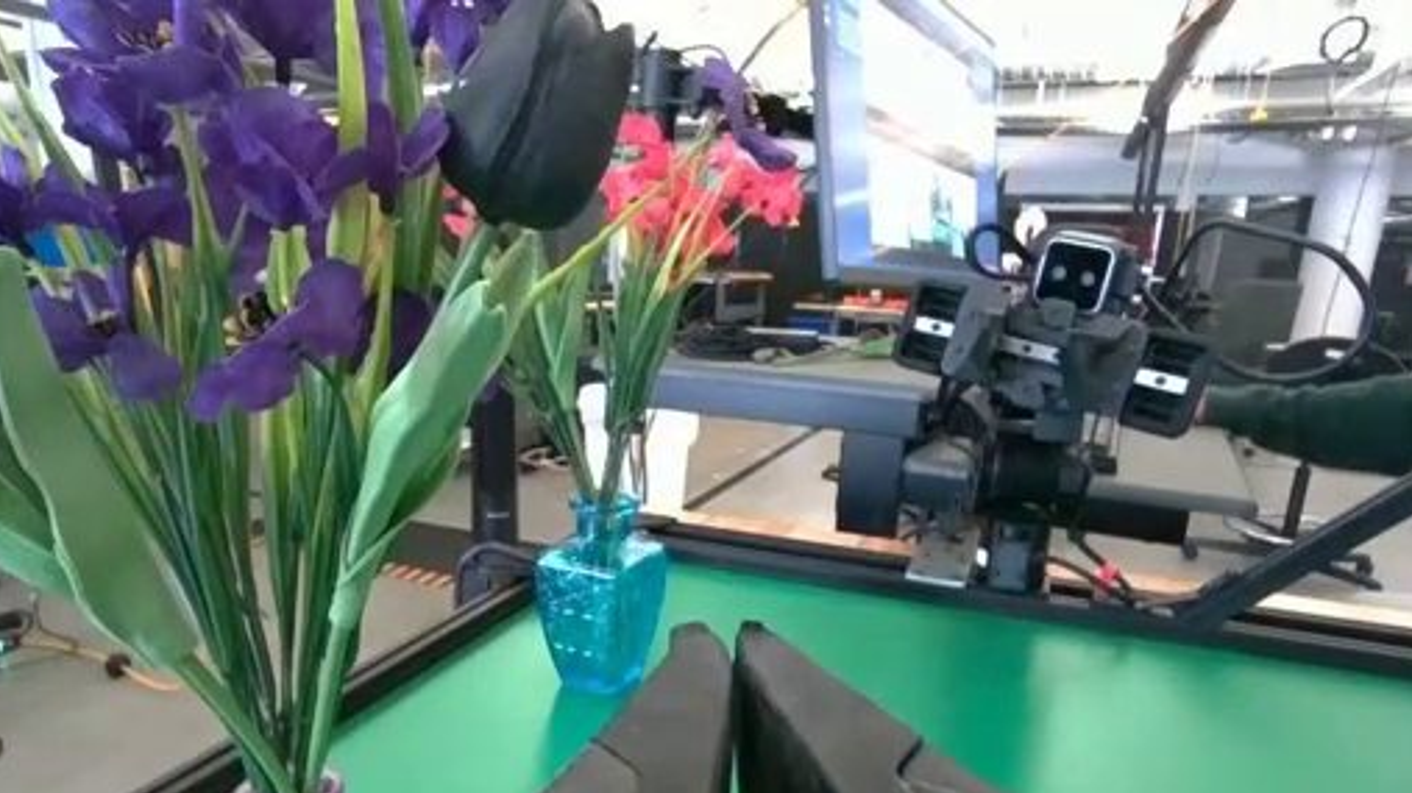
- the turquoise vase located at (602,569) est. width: 3.3 inches.
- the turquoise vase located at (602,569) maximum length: 4.9 inches.
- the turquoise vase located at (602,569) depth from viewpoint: 22.1 inches.
